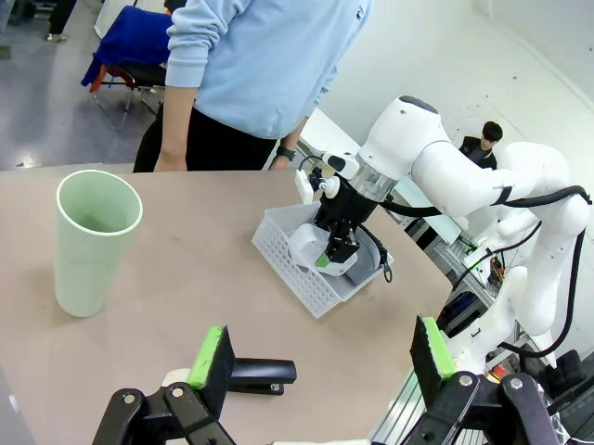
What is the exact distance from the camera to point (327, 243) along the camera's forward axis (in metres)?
0.633

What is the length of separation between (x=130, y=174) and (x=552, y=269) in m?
0.925

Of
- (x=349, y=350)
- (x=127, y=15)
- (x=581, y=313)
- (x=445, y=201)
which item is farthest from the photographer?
(x=581, y=313)

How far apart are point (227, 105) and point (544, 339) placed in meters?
2.126

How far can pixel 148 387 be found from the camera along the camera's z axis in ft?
1.076

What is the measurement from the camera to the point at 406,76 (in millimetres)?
2791

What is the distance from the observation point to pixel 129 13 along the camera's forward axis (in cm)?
178.7

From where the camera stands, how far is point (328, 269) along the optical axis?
653 mm

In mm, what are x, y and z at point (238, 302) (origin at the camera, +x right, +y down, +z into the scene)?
(-92, 116, 508)

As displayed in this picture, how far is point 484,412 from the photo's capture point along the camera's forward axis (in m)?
0.081

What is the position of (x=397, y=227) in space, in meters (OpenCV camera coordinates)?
(0.353, -0.001, 1.159)

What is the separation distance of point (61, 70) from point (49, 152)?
46.50 inches

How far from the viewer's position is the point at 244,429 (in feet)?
1.171

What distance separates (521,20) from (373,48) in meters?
1.483

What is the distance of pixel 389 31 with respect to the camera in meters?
2.236

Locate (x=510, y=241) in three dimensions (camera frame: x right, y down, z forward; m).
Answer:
(1.230, 0.079, 1.679)

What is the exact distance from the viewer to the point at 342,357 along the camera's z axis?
549 millimetres

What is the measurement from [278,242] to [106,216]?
1.041 feet

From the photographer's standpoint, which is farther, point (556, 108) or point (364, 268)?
point (556, 108)

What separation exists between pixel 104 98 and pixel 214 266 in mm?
2398

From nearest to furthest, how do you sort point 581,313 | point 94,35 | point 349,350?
point 349,350
point 581,313
point 94,35

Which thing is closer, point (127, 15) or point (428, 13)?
point (127, 15)

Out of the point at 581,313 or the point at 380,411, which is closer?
the point at 380,411
